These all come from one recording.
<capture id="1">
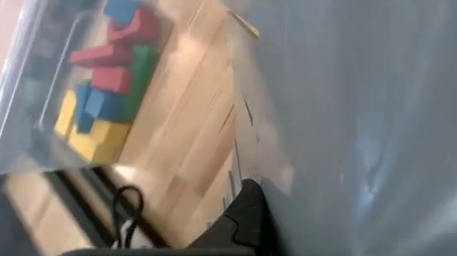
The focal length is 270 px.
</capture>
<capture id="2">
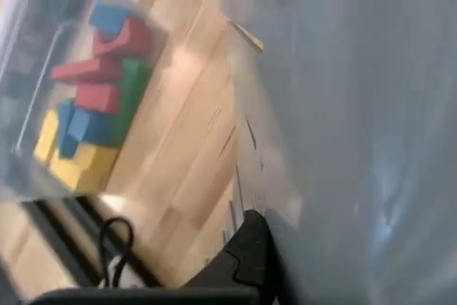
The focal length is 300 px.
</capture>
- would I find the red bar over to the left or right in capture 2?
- left
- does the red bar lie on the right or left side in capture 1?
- left
